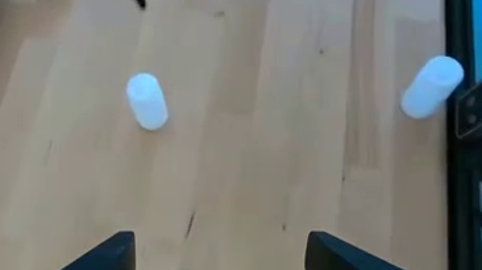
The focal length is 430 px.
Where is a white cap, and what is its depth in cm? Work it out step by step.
Position in the image: (437, 79)
Edges: (408, 114), (454, 60)
Span in the image = sqrt((454 - 408)**2 + (114 - 60)**2) = 71 px
Real span ~ 6.3 cm
Distance = focal length * real span / span in the image = 430 * 6.3 / 71 = 38.2 cm
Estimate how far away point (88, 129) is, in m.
0.461
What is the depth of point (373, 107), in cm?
43.4
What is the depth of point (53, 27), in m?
0.513
